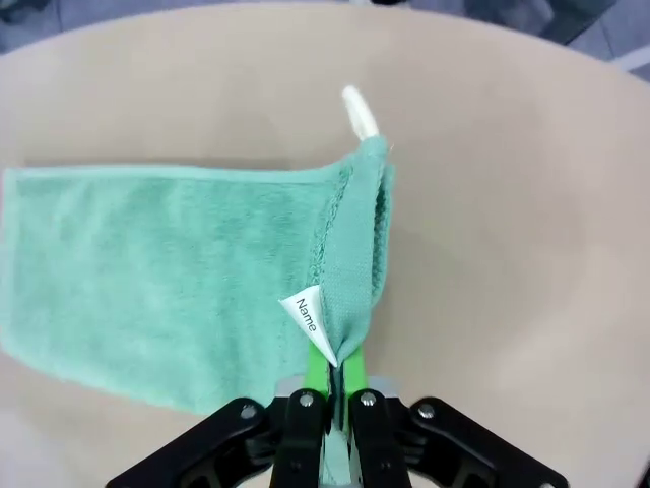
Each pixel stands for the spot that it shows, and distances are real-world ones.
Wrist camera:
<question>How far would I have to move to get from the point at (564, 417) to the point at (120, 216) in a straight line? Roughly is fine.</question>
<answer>412 millimeters</answer>
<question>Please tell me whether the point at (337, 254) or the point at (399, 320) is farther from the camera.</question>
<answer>The point at (399, 320)</answer>
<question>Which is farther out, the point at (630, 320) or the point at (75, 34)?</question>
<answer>The point at (630, 320)</answer>
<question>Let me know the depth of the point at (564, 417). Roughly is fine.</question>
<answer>267 millimeters</answer>
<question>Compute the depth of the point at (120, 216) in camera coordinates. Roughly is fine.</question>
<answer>234 millimeters</answer>
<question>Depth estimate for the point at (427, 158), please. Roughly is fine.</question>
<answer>232 millimeters</answer>
